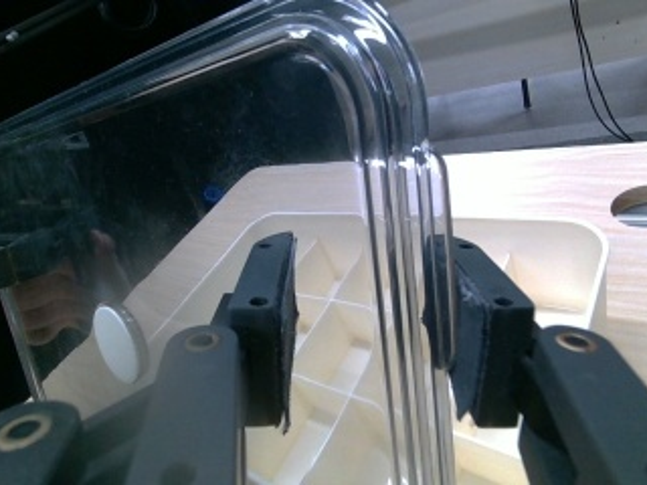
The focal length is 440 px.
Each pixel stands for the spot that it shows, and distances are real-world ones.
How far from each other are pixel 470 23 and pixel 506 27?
0.355 ft

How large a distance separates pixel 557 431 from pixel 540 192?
369mm

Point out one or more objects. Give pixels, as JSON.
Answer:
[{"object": "knob", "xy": [118, 342]}]

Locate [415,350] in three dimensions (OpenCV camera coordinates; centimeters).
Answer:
(2.0, 2.4, 9.7)

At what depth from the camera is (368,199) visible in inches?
3.57

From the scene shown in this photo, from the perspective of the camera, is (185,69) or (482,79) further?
(482,79)

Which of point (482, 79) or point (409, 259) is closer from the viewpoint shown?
point (409, 259)

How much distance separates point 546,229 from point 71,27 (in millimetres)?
1387

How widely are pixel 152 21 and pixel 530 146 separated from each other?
4.251 feet

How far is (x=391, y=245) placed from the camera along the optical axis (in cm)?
9.1

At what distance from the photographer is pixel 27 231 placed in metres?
0.265

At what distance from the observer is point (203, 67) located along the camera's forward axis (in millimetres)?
151

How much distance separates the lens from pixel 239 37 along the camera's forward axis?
0.123m

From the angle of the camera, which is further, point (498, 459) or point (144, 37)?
point (144, 37)

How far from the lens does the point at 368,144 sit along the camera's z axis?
8.8 cm

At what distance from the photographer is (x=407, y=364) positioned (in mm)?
99

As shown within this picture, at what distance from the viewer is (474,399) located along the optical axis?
7.9 centimetres

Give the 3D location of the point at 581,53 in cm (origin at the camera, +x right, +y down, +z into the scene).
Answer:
(75.2, -55.1, 127.1)
